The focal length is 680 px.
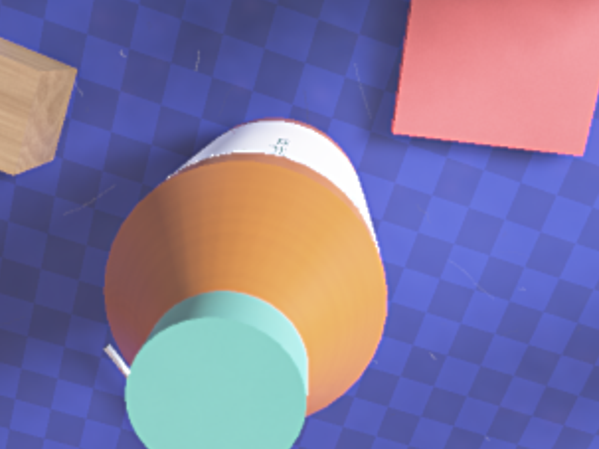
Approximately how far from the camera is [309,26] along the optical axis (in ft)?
0.814

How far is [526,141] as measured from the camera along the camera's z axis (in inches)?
9.72

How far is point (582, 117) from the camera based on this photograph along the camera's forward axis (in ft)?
0.802

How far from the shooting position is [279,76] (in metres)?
0.252

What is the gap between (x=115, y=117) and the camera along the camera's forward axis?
0.258 m

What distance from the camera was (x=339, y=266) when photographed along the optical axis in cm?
14.2

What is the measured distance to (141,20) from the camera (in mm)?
250
